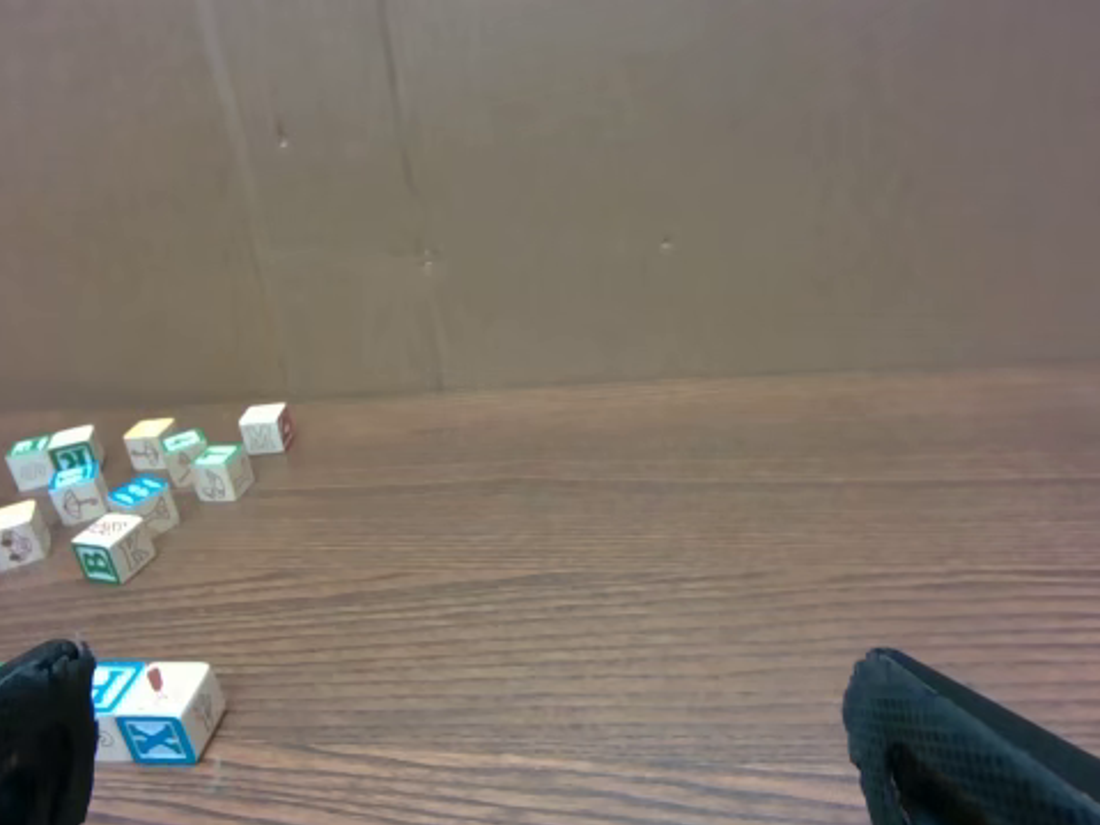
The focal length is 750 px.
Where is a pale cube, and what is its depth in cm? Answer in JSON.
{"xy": [113, 543], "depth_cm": 44.0}
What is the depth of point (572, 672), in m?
0.343
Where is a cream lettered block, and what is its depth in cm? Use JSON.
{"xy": [17, 531], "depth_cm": 47.4}
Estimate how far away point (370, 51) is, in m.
0.550
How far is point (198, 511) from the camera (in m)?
0.522
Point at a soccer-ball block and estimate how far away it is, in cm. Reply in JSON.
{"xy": [226, 474], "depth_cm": 51.8}
